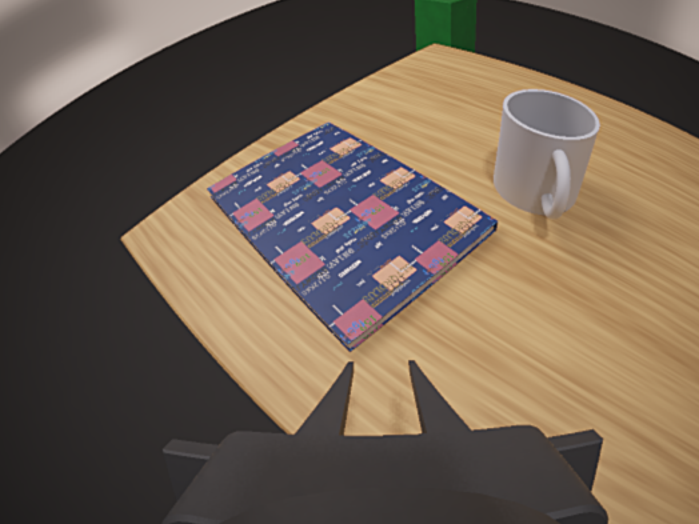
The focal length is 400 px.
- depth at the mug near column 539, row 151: 26.0 cm
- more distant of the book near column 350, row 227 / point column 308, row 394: The book near column 350, row 227
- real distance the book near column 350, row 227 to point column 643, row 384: 24.1 cm
